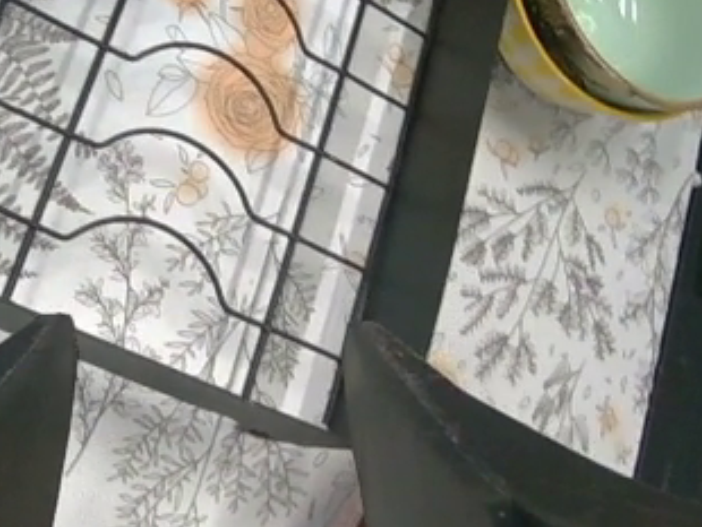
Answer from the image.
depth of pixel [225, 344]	0.332 metres
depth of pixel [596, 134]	0.453 metres
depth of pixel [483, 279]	0.402 metres
